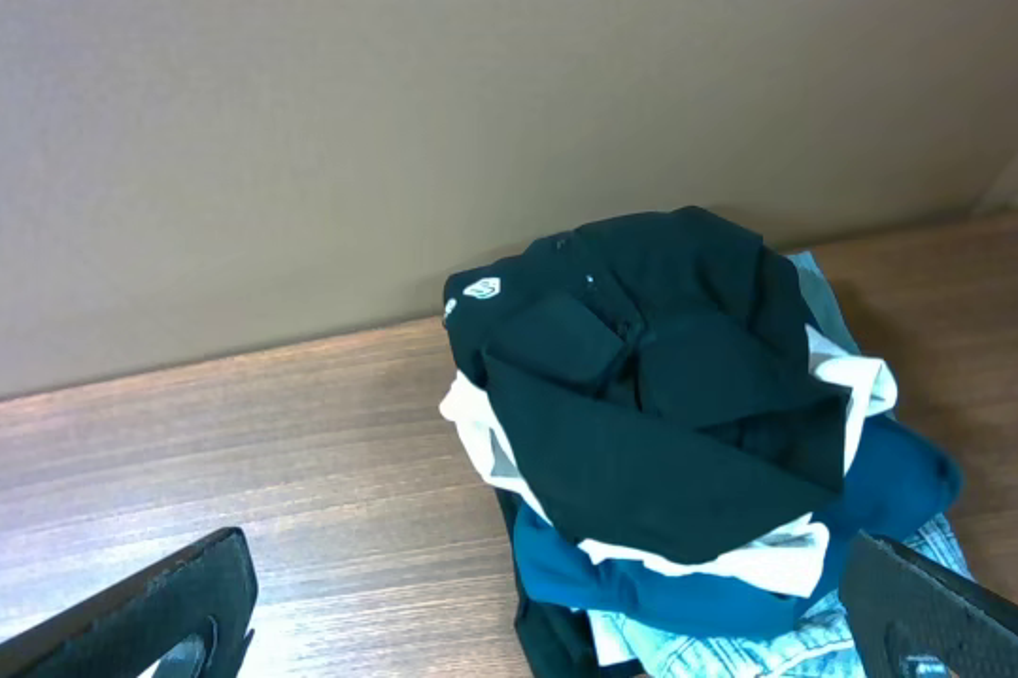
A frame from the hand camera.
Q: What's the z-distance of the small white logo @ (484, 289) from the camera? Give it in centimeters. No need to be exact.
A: approximately 37 centimeters
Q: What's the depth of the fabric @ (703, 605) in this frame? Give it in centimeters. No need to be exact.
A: approximately 31 centimeters
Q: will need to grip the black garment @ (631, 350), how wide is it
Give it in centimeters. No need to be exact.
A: approximately 18 centimeters
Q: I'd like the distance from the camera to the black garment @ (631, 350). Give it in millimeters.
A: approximately 334 millimeters
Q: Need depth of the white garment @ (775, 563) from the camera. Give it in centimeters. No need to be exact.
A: approximately 30 centimeters
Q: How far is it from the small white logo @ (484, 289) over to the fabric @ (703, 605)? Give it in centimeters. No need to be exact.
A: approximately 21 centimeters
